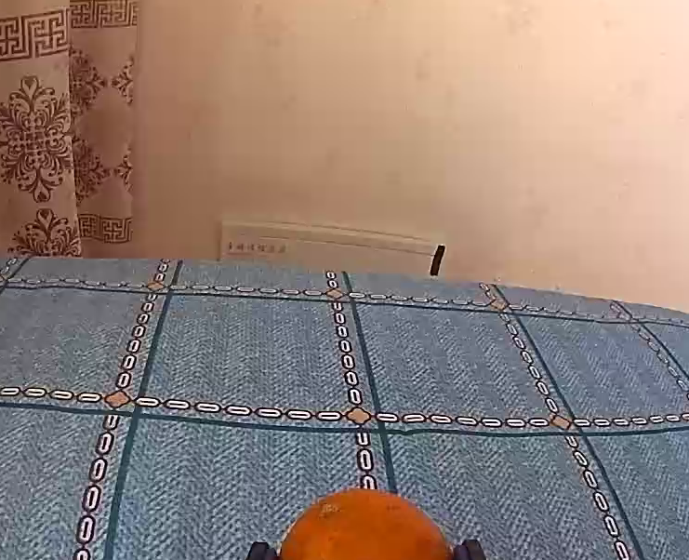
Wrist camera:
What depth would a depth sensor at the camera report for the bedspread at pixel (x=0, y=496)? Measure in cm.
21.2 centimeters.
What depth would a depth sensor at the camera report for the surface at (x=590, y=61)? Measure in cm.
92.8 centimeters.
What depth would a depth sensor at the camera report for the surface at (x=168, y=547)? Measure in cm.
20.9 centimeters.
